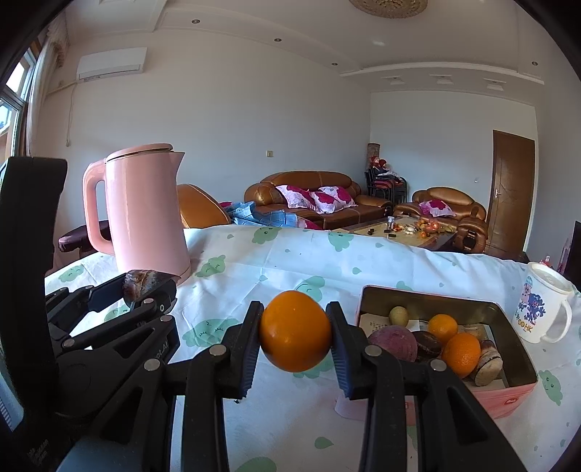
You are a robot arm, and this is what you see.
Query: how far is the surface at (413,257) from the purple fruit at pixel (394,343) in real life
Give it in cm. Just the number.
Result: 21.0
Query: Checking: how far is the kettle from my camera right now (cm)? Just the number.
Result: 27.7
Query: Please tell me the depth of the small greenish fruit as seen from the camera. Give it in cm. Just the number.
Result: 23.7
